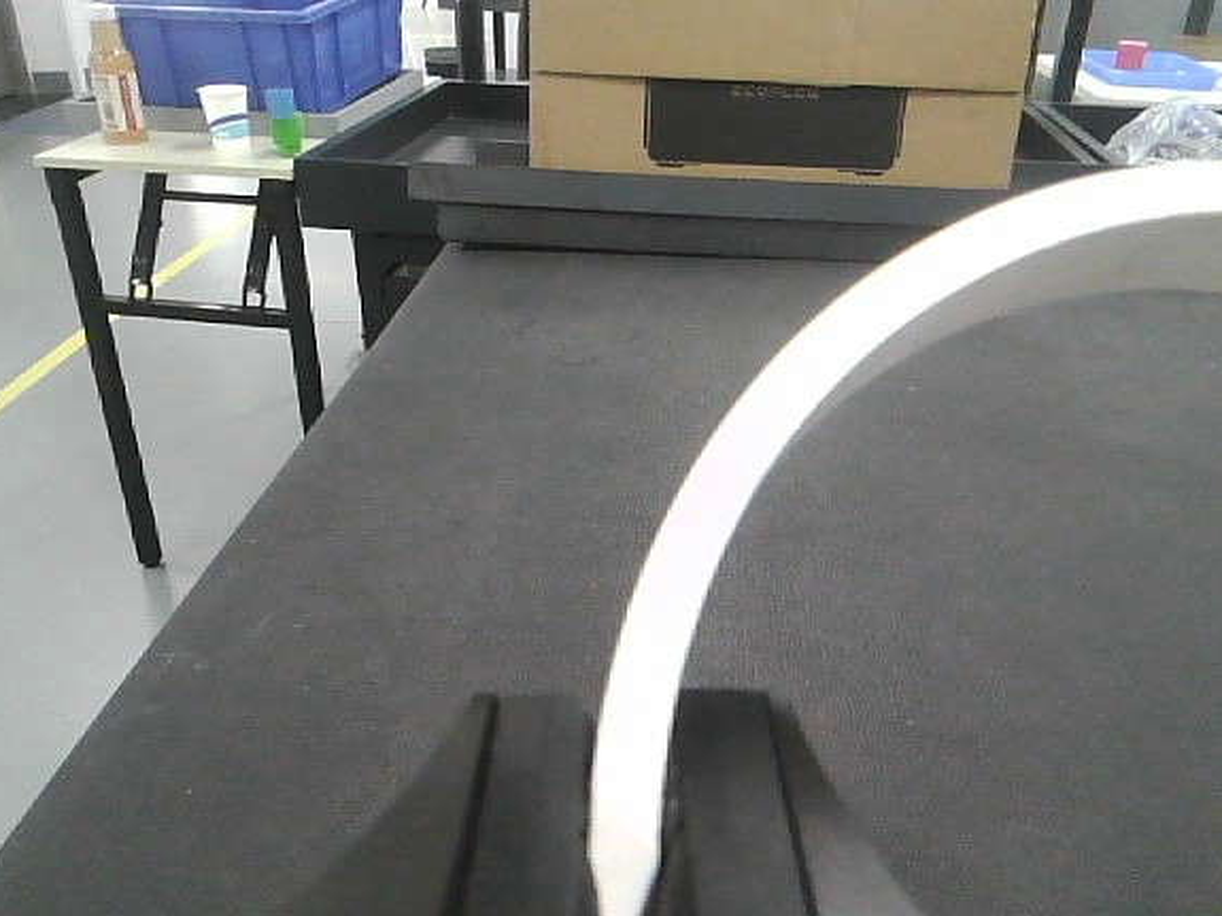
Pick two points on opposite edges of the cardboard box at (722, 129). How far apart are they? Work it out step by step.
Real size ≈ 45.4 cm
Edges: (532, 121), (1014, 142)
Apparent size = √((1014 - 532)² + (142 - 121)²) = 482 px
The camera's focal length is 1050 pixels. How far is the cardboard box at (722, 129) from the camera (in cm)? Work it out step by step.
Distance = focal length · real size / apparent size = 1050 · 45.4 / 482 = 98.9 cm
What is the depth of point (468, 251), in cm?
106.7
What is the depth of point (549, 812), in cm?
8.5
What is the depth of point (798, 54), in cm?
97.5
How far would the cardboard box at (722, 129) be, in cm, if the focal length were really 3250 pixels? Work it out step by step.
Distance = focal length · real size / apparent size = 3250 · 45.4 / 482 = 306.1 cm
